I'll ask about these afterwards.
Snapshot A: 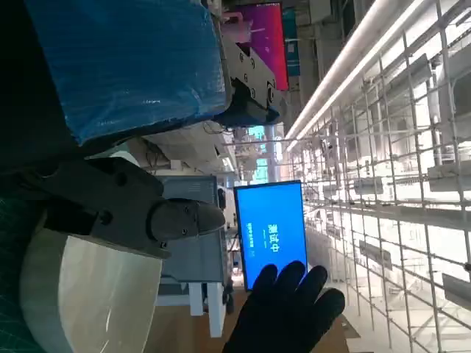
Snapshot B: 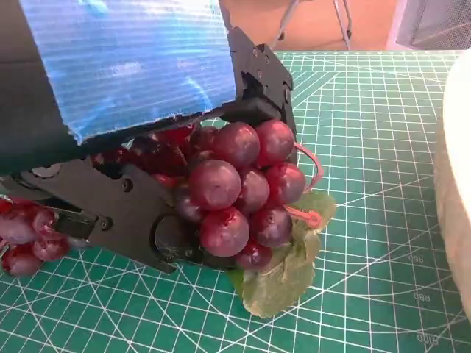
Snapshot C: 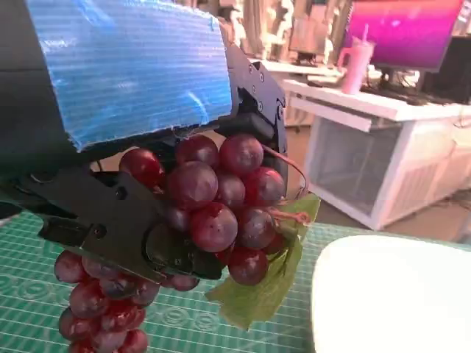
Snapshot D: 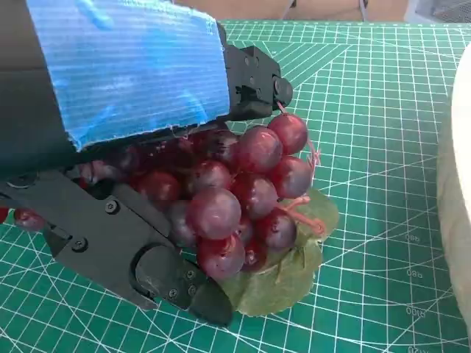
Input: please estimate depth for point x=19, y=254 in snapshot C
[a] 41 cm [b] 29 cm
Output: b
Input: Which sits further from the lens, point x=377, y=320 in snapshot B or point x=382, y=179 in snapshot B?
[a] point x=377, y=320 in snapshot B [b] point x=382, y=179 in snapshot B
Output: b
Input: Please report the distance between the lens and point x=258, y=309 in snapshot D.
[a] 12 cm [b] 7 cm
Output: a
